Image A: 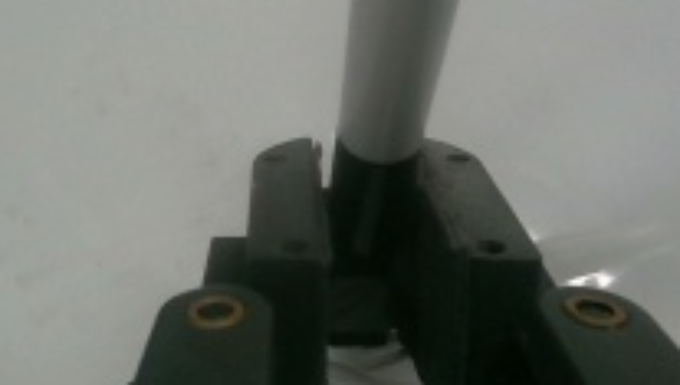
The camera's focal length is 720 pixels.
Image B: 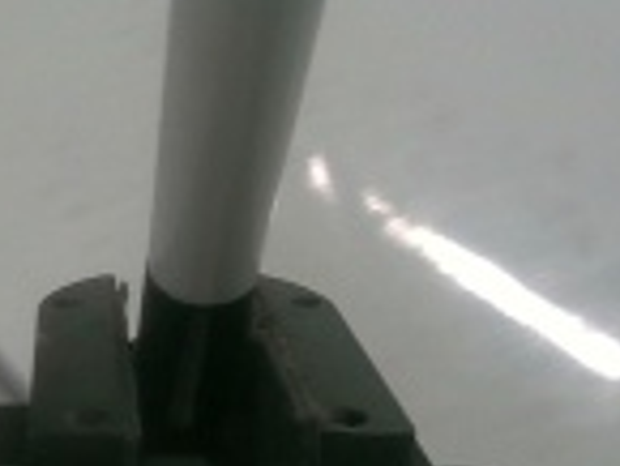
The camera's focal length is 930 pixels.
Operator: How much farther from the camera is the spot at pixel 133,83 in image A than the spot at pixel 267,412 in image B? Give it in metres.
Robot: 0.069 m.
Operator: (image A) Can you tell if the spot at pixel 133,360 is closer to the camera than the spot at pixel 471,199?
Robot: No.
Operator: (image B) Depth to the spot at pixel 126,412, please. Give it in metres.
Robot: 0.078 m.
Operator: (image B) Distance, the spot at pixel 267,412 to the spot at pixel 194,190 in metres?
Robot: 0.022 m.
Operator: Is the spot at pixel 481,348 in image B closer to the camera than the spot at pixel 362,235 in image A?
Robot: No.
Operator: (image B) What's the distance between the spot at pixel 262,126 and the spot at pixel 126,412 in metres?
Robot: 0.027 m.
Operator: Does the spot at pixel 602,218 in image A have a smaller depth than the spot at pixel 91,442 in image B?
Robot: No.
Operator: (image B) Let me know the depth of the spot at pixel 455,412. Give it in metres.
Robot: 0.157 m.
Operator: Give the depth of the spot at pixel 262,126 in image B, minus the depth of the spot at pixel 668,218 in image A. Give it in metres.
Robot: -0.026 m.
